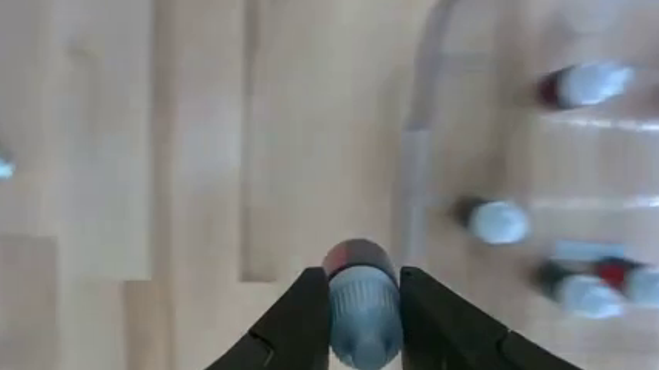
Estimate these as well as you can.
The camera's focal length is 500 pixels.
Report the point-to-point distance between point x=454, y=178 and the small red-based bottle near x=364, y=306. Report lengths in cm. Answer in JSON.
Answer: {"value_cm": 16.7}
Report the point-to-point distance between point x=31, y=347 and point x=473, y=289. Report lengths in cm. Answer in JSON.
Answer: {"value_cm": 22.1}
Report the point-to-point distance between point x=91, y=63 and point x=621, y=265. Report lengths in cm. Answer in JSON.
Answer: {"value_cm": 27.3}
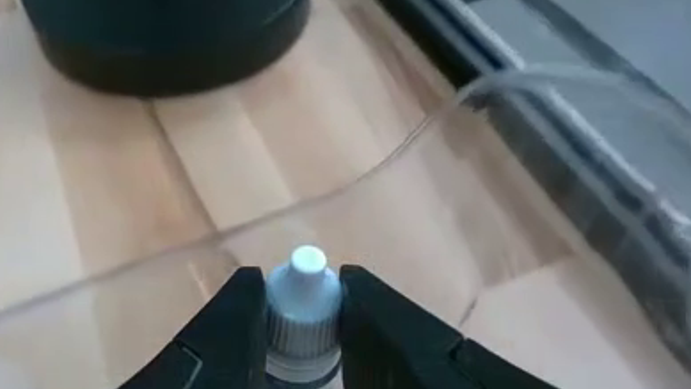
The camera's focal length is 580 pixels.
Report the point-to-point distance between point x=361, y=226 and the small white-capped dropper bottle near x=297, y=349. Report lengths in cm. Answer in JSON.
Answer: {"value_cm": 13.6}
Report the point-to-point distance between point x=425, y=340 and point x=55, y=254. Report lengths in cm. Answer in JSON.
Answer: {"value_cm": 18.2}
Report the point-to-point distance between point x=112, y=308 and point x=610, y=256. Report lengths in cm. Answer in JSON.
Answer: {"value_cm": 18.7}
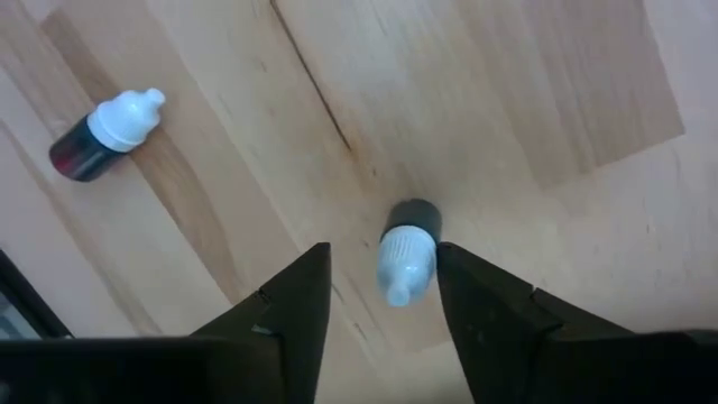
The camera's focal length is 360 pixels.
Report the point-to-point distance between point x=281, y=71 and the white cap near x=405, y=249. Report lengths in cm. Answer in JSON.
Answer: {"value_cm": 7.4}
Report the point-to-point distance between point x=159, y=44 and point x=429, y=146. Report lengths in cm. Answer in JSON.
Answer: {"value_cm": 10.3}
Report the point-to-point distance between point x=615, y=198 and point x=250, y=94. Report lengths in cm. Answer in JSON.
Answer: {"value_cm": 12.9}
